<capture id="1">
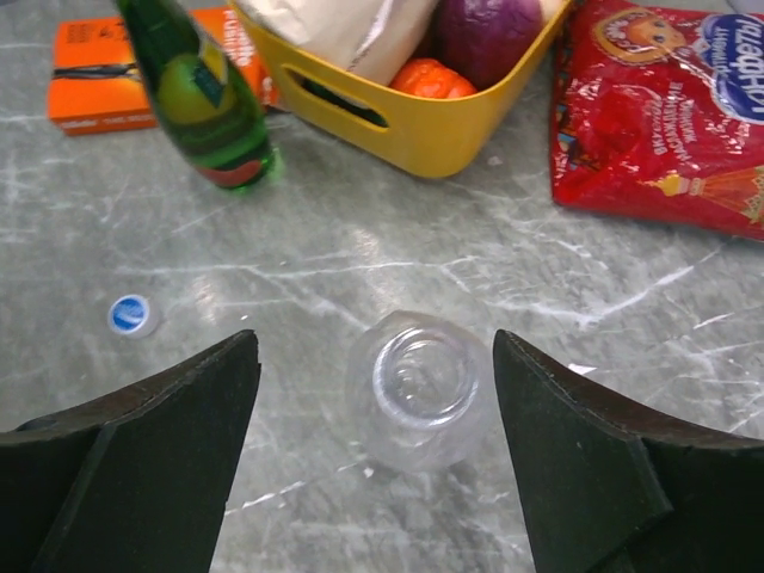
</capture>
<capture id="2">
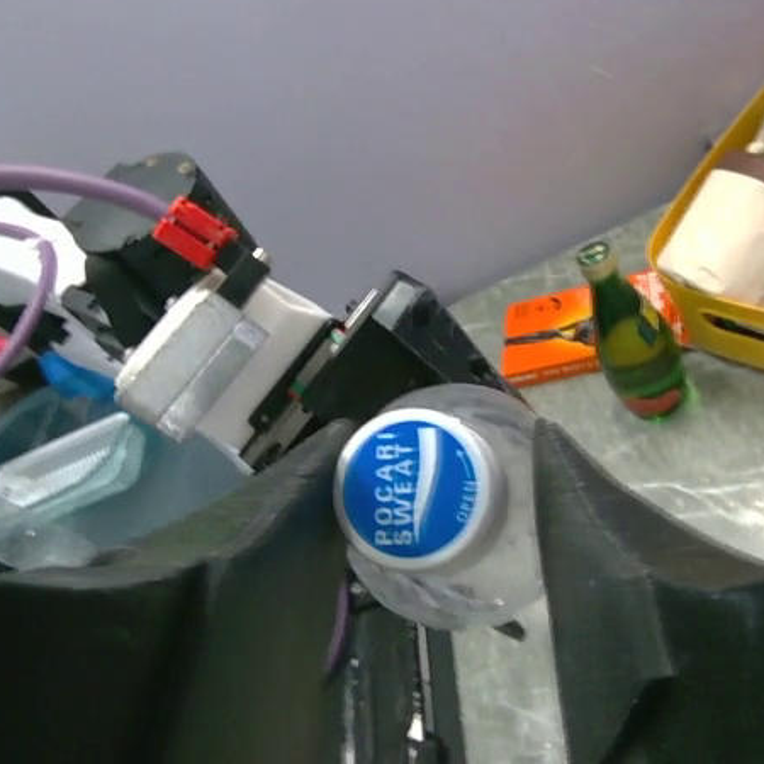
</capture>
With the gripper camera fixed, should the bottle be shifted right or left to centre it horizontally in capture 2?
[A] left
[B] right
[A] left
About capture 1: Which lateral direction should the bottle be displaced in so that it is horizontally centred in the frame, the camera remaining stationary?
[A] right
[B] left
[A] right
